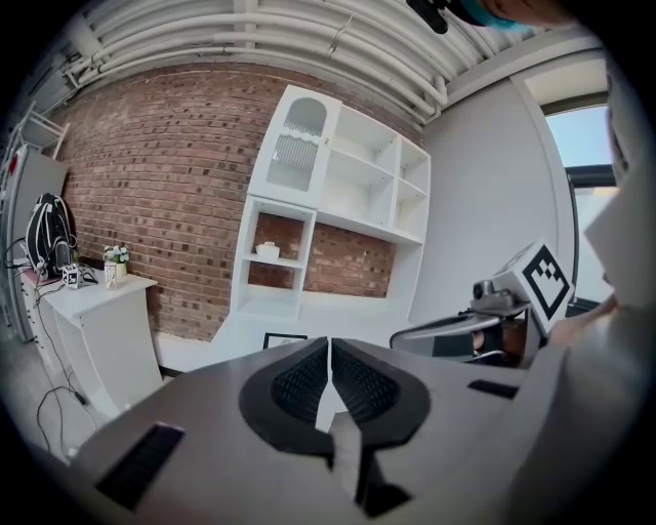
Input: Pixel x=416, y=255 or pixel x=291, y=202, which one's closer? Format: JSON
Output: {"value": "pixel x=291, y=202"}
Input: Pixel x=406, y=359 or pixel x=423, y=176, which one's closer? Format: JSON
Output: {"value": "pixel x=406, y=359"}
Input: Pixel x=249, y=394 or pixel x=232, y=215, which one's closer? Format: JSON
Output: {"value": "pixel x=249, y=394"}
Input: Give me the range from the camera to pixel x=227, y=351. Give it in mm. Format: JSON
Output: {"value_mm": 366}
